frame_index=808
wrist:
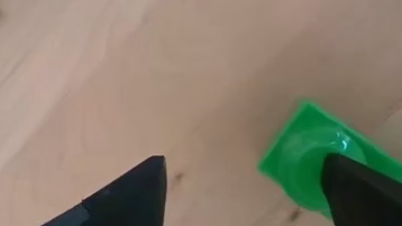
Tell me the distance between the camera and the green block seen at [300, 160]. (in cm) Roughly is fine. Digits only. 11
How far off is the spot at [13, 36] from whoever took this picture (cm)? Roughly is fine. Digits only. 16
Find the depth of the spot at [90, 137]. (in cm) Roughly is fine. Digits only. 15
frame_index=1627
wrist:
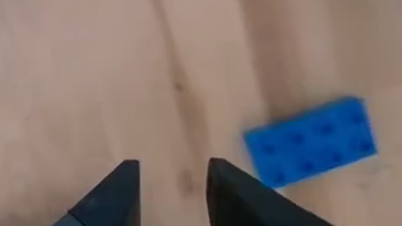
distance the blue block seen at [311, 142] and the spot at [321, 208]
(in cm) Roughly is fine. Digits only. 5
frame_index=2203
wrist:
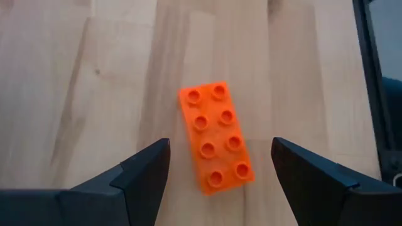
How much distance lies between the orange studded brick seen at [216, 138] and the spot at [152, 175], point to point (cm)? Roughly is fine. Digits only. 4
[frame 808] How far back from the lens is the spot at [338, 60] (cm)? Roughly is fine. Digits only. 13
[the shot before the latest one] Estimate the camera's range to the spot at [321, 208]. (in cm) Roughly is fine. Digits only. 26
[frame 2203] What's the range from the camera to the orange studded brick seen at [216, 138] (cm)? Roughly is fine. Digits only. 11
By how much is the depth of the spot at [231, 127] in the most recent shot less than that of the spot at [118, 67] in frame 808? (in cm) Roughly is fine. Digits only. 3
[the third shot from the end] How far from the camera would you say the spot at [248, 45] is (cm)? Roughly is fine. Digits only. 14
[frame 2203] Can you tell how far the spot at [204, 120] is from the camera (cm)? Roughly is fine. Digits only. 11
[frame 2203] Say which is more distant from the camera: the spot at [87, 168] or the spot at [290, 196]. spot at [87, 168]
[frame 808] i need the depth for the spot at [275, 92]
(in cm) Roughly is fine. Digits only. 14
